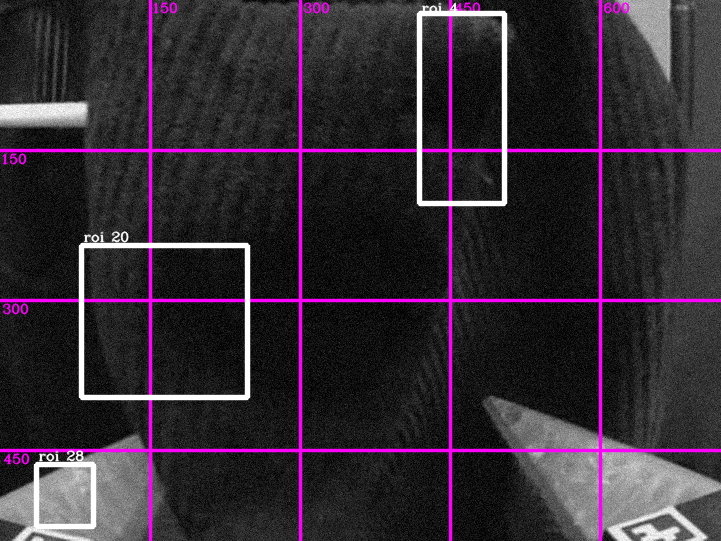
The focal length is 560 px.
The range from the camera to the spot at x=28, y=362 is 0.178 meters.
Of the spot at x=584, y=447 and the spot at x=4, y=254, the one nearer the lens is the spot at x=584, y=447.
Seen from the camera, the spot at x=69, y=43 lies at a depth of 0.130 meters.
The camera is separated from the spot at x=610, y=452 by 0.104 meters.
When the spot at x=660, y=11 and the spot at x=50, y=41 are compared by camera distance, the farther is the spot at x=660, y=11.
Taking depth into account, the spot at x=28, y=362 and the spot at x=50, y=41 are 0.133 meters apart.
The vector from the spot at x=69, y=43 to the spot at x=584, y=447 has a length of 0.181 meters.
